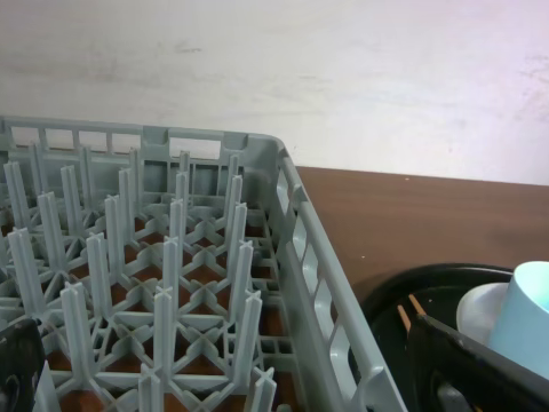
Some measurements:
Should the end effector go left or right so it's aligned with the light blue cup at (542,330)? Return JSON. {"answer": "right"}
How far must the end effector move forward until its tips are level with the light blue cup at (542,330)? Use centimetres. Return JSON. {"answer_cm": 10.9}
